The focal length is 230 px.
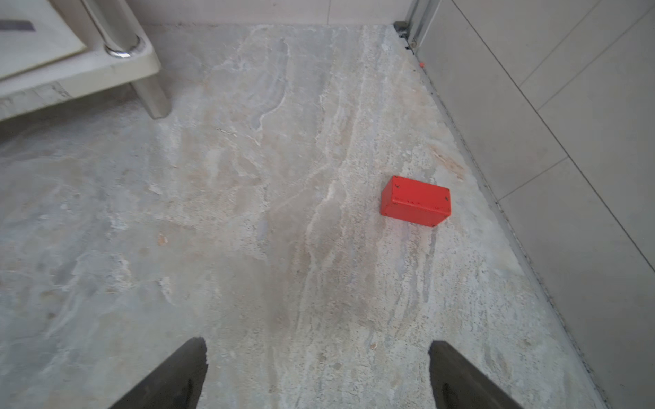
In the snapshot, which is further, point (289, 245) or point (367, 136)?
point (367, 136)

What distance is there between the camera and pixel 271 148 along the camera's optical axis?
0.855ft

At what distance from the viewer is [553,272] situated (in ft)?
0.829

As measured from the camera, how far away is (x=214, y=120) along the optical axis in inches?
10.46

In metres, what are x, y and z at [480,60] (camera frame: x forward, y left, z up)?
(0.309, -0.190, 0.167)

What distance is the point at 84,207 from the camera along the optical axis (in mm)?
200

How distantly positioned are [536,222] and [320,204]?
0.784 ft

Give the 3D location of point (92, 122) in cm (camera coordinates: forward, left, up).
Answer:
(24.1, 25.2, 8.2)

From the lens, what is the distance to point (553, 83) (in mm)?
249

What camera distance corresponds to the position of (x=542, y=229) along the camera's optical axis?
0.858ft

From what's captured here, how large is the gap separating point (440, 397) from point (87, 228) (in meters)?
0.279

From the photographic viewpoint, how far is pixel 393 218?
24.4 cm

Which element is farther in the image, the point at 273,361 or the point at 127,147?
the point at 127,147

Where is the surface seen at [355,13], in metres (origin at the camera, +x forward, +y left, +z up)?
(0.394, -0.044, 0.287)

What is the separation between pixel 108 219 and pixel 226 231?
10.5cm

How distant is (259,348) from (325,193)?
0.471 ft

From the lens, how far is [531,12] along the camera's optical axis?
10.27 inches

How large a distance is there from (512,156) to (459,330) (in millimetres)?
199

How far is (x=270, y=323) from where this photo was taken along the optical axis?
18.3cm

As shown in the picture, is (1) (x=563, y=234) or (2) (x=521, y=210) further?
(2) (x=521, y=210)

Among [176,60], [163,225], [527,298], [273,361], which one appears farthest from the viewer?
[176,60]

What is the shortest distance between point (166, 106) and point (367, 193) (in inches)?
9.25

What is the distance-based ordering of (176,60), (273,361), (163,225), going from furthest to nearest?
(176,60), (163,225), (273,361)
